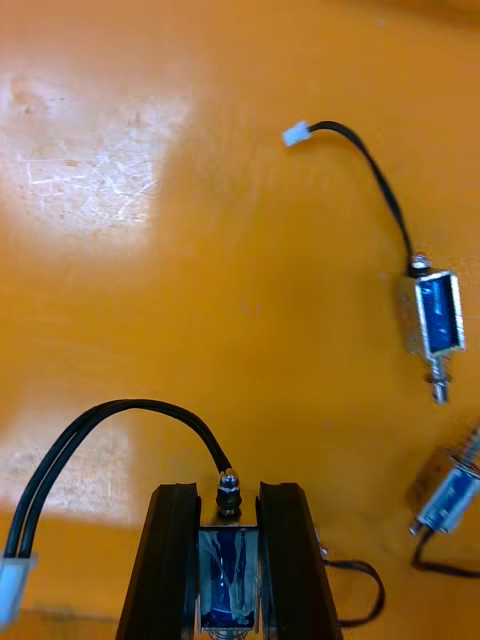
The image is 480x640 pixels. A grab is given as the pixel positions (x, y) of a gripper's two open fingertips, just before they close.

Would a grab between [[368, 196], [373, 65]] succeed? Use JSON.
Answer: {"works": false, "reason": "slips"}

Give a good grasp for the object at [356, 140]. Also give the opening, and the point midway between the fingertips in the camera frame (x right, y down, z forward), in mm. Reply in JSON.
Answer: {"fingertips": [[321, 178], [327, 88]], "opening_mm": 29, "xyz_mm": [32, -60, 134]}

